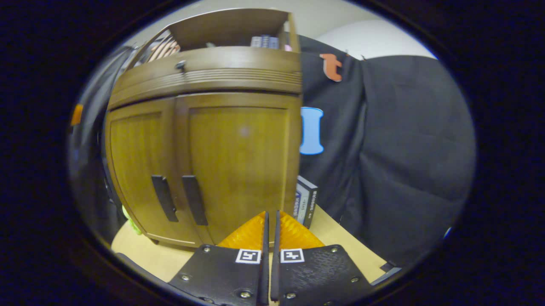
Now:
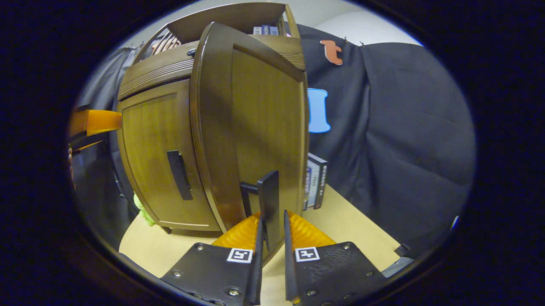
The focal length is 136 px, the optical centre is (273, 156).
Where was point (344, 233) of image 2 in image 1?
hidden
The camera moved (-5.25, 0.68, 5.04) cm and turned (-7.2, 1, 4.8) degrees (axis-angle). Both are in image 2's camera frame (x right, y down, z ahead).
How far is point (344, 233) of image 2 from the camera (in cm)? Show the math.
Same point in image 1: hidden, so can't triangulate
Depth ≈ 36.7 cm
